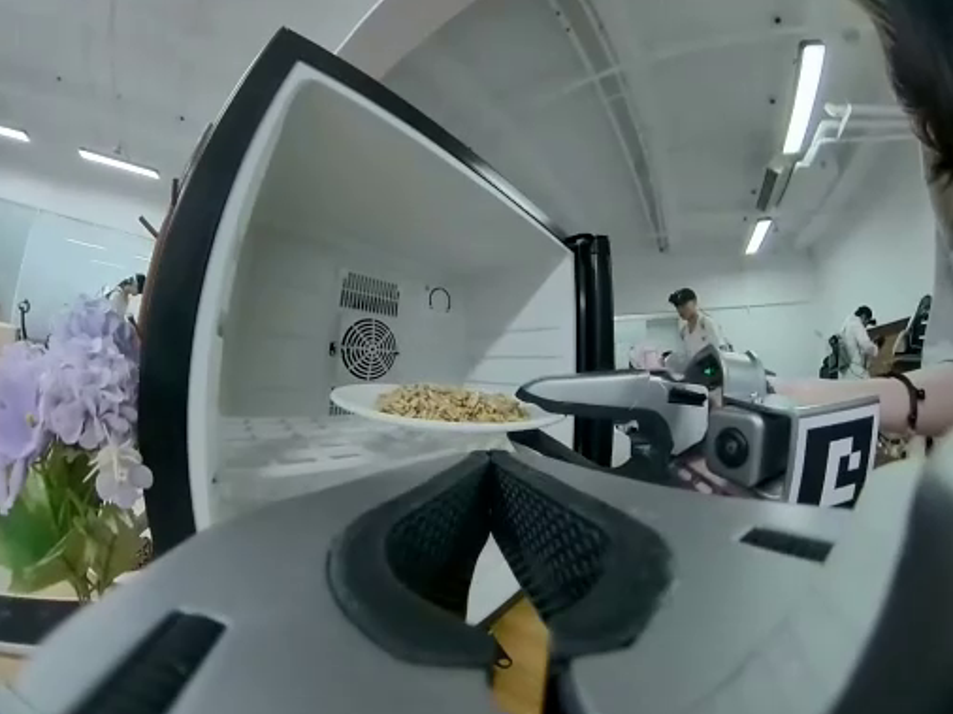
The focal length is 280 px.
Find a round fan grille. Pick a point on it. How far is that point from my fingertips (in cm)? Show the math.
Where the fingertips would meet: at (500, 447), depth ≈ 11.0 cm
Round fan grille: at (368, 349), depth ≈ 35.2 cm
Forward = object depth - fingertip depth = 35.2 - 11.0 = 24.2 cm
Right of the fingertips ≈ -15.4 cm
Down from the fingertips ≈ -1.2 cm
Total distance = √(forward² + right² + down²) = √(24.2² + (-15.4)² + (-1.2)²) = 28.7 cm
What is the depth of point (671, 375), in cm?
15.8
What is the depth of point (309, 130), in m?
0.156
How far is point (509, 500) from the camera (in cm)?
9.2
